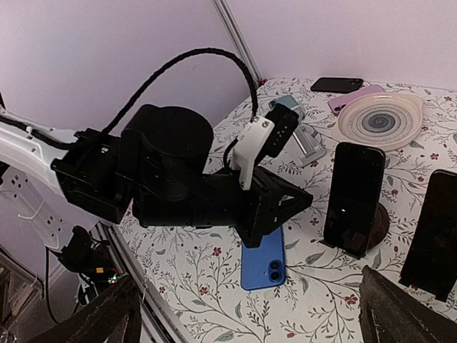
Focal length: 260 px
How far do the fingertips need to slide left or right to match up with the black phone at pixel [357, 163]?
right by 14.1cm
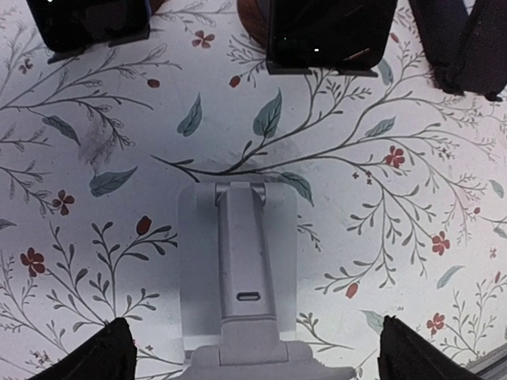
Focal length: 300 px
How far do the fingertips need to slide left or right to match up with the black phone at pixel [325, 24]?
right by 3.7cm
